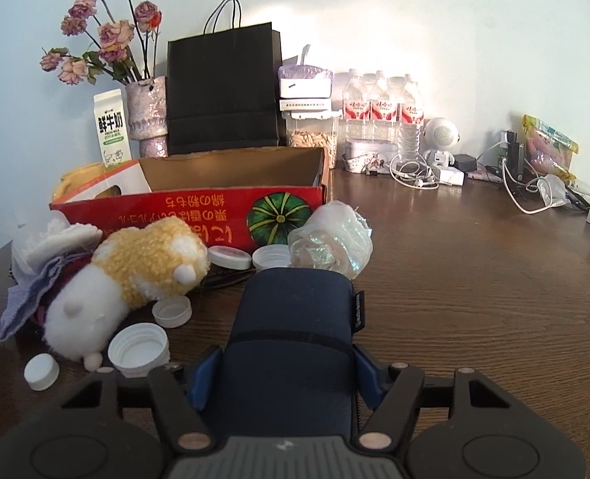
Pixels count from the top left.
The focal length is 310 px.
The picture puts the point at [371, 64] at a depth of 24.6 inches.
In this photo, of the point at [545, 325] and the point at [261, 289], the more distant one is the point at [545, 325].
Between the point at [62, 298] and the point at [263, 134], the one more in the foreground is the point at [62, 298].
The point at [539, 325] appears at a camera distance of 7.6 inches.
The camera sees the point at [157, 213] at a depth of 11.0 inches.
